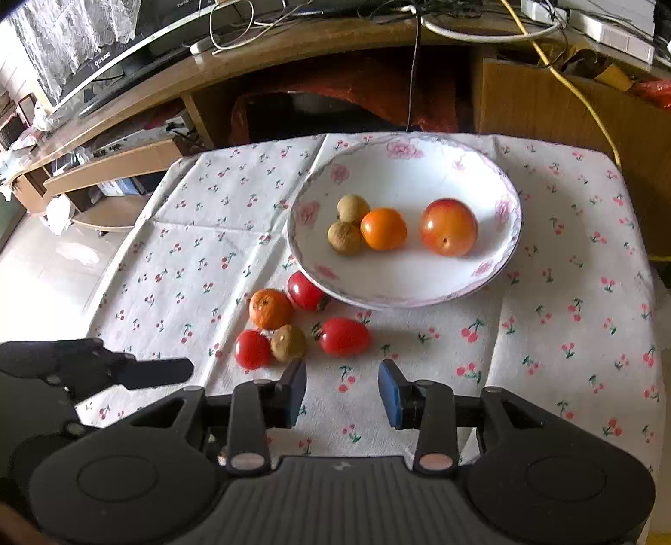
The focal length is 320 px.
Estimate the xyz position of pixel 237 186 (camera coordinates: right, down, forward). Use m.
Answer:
(-0.115, -0.102, 0.356)

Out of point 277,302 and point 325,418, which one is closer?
point 325,418

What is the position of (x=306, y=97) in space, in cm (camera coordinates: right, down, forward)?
(-4.6, -27.0, 44.2)

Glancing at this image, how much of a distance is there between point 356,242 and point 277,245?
8.3 cm

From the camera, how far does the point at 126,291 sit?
1.025 ft

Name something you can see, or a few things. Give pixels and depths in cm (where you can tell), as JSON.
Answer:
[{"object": "red-orange fruit", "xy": [448, 227], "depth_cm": 20.4}, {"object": "white cherry-print cloth", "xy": [200, 269], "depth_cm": 29.8}, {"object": "cardboard box", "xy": [615, 77]}, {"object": "wooden desk", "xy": [252, 59], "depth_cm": 31.4}, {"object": "white flowered bowl", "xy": [320, 234], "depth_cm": 26.1}, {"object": "yellow cord", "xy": [566, 84]}]

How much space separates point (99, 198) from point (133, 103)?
23.87 inches

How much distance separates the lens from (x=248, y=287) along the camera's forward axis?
0.266 meters

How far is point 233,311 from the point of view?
0.258m

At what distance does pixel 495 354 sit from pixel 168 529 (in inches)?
8.02

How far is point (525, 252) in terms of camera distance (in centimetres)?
22.0

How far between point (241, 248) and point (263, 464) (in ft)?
0.865

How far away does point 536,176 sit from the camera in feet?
0.841

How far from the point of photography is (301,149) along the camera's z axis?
360 mm

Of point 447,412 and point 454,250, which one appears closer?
point 447,412

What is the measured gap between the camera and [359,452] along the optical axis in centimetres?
17.7

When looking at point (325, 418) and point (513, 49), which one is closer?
point (325, 418)

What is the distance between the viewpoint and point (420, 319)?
0.710 feet
